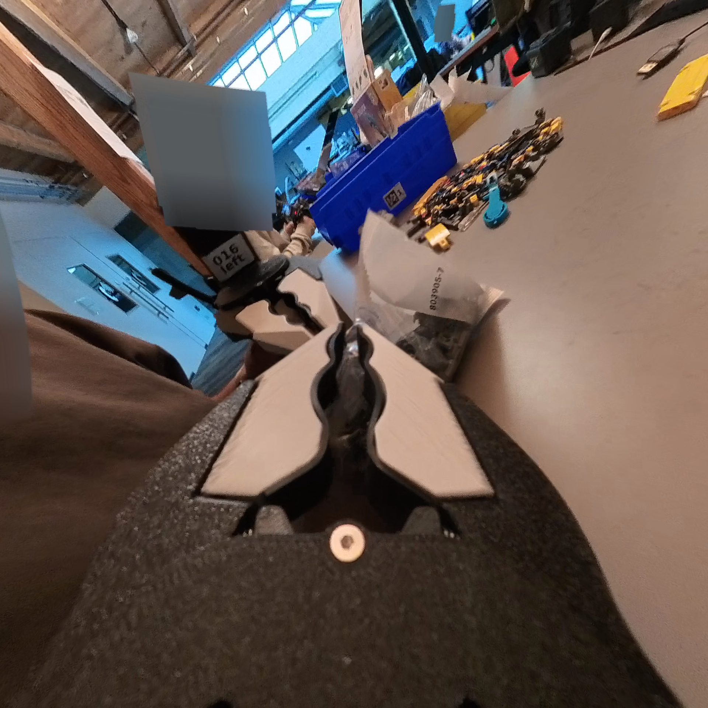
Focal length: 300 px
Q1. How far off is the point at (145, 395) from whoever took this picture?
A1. The camera is 244 millimeters from the point at (145, 395).

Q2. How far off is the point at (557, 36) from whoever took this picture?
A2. The camera is 546 millimeters from the point at (557, 36).

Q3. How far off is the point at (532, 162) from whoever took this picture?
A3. The camera is 359 millimeters from the point at (532, 162).

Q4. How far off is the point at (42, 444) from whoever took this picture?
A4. The camera is 167 millimeters from the point at (42, 444).

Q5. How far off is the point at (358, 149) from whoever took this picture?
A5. The camera is 1573 millimeters from the point at (358, 149).

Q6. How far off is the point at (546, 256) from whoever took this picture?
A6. The camera is 242 millimeters from the point at (546, 256).

